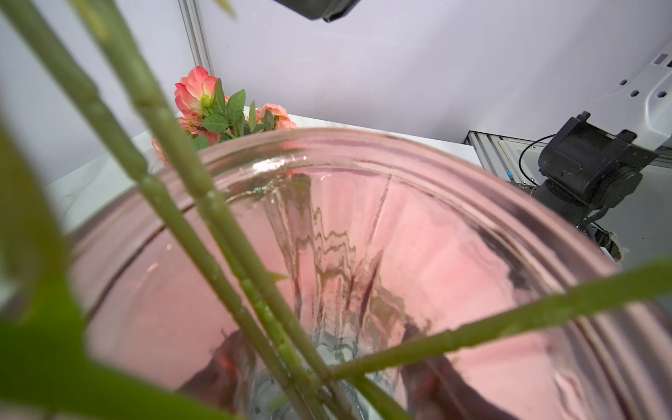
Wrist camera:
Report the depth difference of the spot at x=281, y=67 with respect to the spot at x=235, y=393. The spot at x=281, y=67 sits 19.6 inches further back.
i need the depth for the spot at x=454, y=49 I'd say 20.1 inches.
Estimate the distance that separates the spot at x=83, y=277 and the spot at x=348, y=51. Estimated: 24.1 inches.
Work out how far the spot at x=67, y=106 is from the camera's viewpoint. It's about 15.2 inches away.
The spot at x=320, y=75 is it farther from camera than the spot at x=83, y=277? yes
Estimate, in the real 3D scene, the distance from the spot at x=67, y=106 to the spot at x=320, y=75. Around 18.9 inches, point to point.
